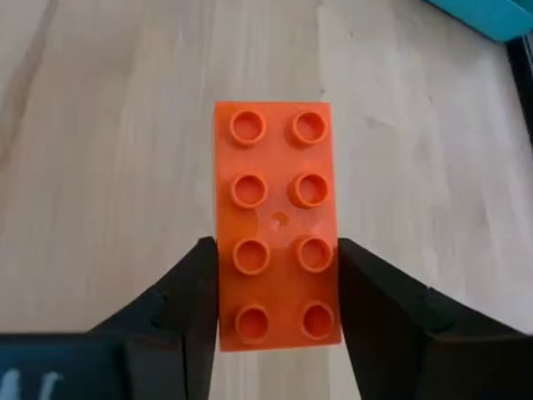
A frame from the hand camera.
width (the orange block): 30 mm.
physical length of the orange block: 62 mm.
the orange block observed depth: 100 mm.
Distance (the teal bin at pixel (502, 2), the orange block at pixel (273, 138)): 442 mm.
